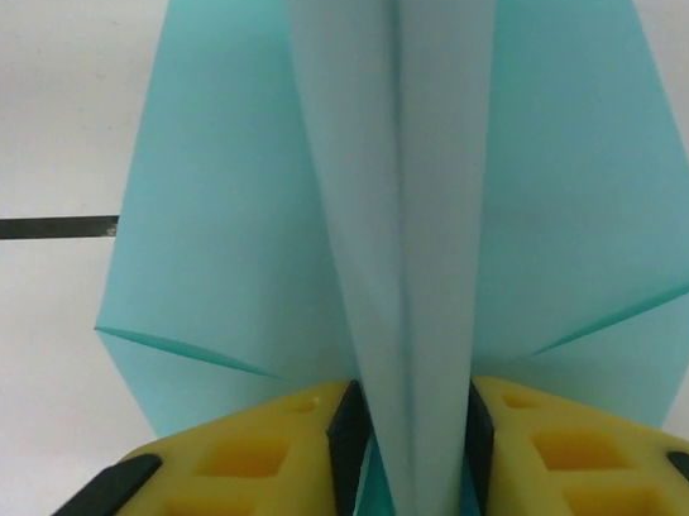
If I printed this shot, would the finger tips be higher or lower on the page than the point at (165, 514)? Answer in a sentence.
The finger tips are higher in the shot.
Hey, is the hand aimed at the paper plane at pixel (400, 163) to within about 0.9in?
no
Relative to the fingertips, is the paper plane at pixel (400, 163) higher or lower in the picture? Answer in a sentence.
In the picture, the paper plane at pixel (400, 163) appears higher than the fingertips.
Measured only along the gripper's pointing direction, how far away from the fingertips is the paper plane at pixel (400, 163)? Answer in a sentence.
Ignoring sideways offset, the paper plane at pixel (400, 163) is ahead of the fingertips along the gripper's axis by 8mm.
